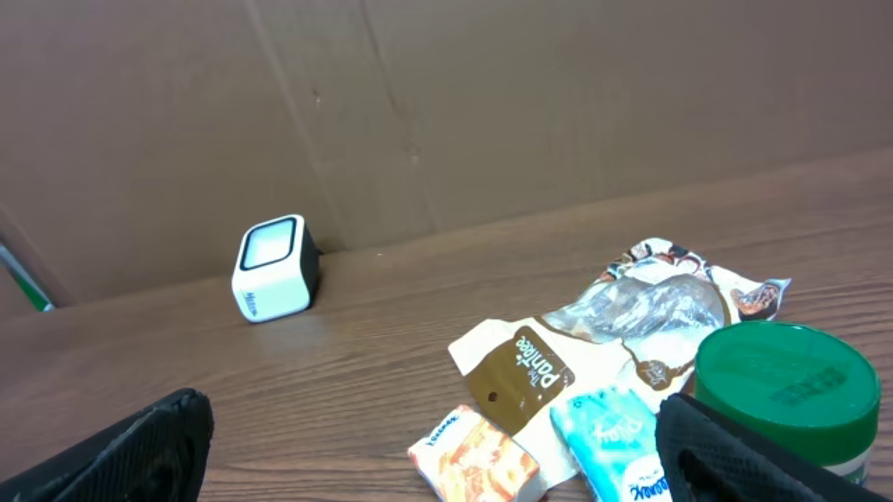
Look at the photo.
[request] In the end effector's frame, what is the left/right and up/down move toward the small teal packet at (603, 420) (cm)? Tell me briefly.
[reply] 8.9 centimetres to the right and 12.1 centimetres down.
[request] How deep is the small teal packet at (603, 420) relative to the fingertips, in the gripper's pointing direction (cm)? Tell me briefly.
[reply] Close to 11.9 centimetres.
